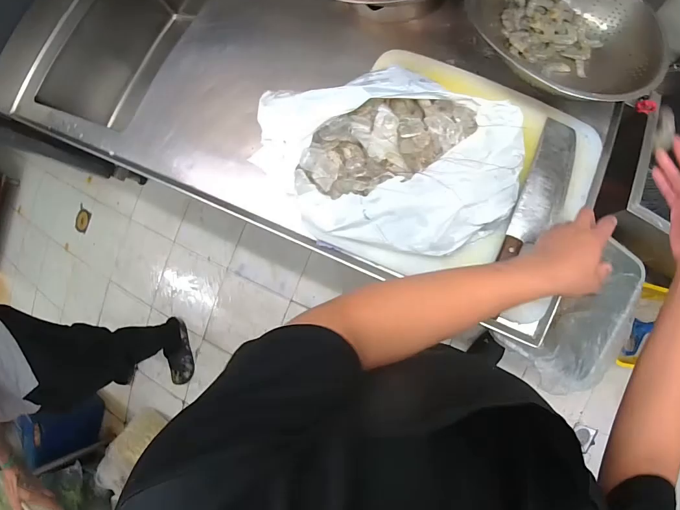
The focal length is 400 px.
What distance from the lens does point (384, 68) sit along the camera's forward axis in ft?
1.88

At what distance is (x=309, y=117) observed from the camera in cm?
56.6

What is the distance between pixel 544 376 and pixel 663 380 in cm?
60.7

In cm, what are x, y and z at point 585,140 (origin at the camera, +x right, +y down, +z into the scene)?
(37.7, -19.2, 52.5)

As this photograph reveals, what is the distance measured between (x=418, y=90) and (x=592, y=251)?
1.077 feet

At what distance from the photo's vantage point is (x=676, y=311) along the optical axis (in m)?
0.30

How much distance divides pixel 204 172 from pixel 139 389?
4.451 ft

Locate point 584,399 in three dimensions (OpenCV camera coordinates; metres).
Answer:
(0.900, 0.532, 1.209)

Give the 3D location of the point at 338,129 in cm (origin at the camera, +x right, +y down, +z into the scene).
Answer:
(-0.6, -18.7, 57.4)

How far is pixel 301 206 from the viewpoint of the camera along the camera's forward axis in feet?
1.87

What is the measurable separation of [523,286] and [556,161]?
26.3 centimetres

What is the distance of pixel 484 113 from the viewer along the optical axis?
0.52 meters

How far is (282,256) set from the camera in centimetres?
151.8

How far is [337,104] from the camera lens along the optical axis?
55.7 cm

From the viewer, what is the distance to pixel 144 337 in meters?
1.33

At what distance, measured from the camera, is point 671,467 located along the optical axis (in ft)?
0.82

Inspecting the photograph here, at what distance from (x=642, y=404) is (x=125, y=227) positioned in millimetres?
1957
